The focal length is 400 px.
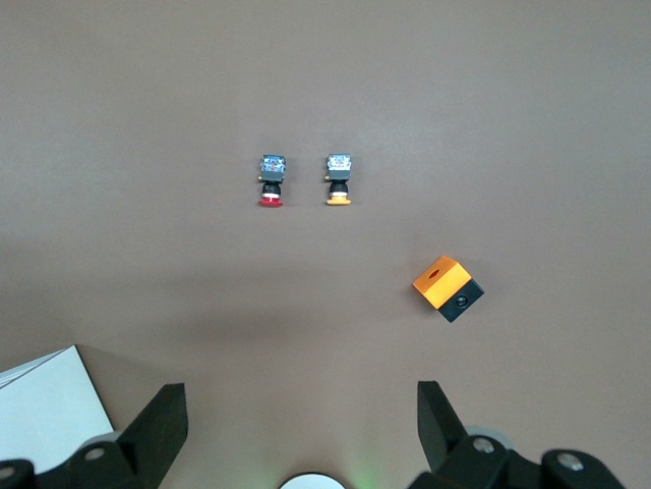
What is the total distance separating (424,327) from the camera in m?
0.680

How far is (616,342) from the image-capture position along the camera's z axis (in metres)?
0.690

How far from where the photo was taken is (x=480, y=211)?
0.655 meters

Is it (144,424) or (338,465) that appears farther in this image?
(338,465)

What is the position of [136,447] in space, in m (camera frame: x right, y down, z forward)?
(-0.056, 0.059, 0.114)

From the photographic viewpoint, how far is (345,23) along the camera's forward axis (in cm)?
61.0

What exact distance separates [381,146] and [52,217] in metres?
0.553

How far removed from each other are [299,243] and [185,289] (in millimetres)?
208

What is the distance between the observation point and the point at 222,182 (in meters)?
0.641

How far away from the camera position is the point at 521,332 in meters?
0.685

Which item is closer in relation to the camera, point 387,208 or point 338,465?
point 387,208

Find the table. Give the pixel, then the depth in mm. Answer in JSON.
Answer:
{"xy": [301, 424], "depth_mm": 701}

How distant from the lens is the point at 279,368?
2.250 feet

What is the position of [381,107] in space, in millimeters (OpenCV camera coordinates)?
(87, -222, 629)

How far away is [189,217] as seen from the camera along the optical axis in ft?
2.124

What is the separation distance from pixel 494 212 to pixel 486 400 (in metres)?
0.337

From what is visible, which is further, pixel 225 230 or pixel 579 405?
pixel 579 405

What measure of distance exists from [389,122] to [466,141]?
130 millimetres
